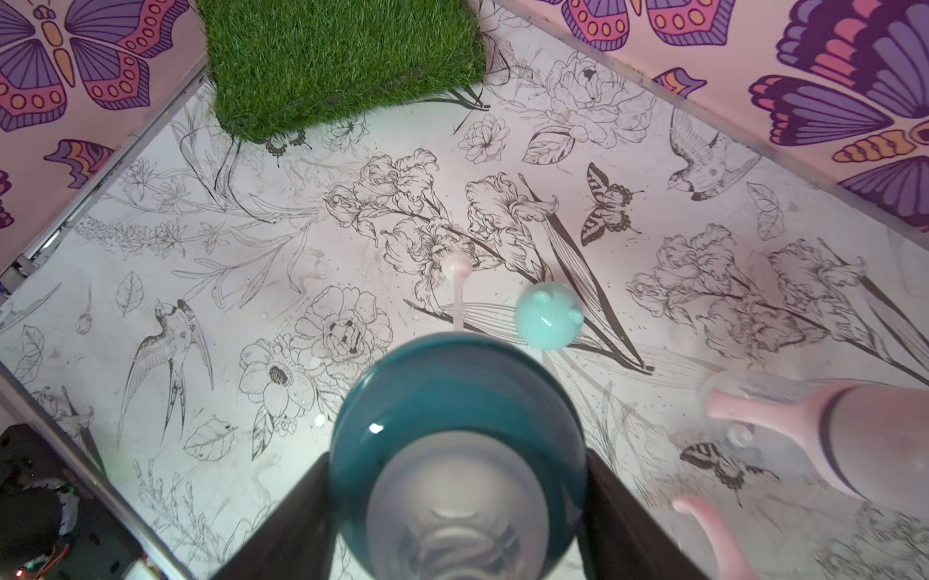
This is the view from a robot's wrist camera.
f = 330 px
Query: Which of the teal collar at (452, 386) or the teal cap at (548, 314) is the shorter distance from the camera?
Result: The teal collar
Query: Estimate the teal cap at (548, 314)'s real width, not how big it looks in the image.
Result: 67 mm
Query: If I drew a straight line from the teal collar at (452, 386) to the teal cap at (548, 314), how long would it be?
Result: 252 mm
